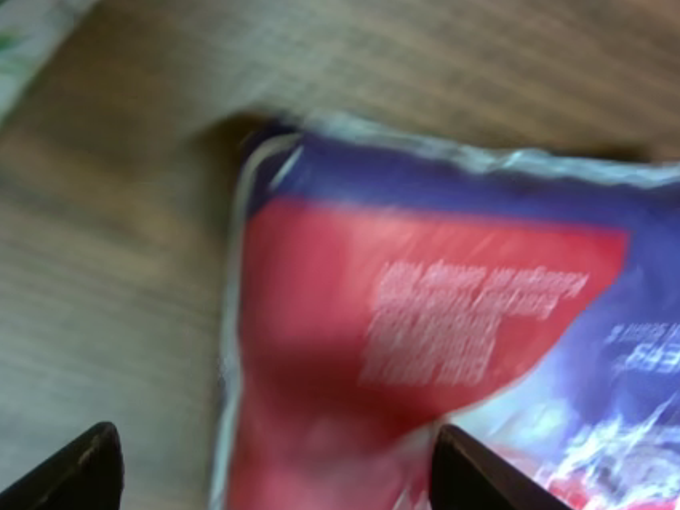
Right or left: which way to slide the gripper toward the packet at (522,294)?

My answer: right.

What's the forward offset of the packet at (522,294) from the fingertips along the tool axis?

2.4 centimeters.

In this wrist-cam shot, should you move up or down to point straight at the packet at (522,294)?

Up.

